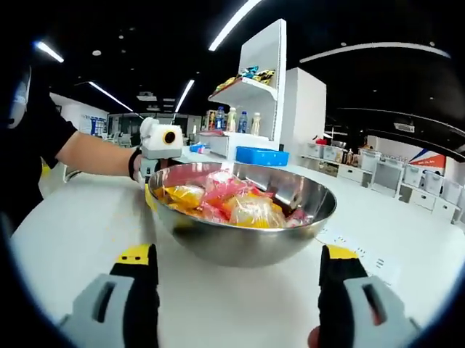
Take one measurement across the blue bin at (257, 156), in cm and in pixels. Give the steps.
Real span ≈ 30.4 cm
Edge pixels: (236, 153), (287, 160)
Span in the image = √((287 − 236)² + (160 − 153)²) = 51 px
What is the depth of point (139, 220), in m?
0.202
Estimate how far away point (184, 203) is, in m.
0.154
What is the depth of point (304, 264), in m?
0.153
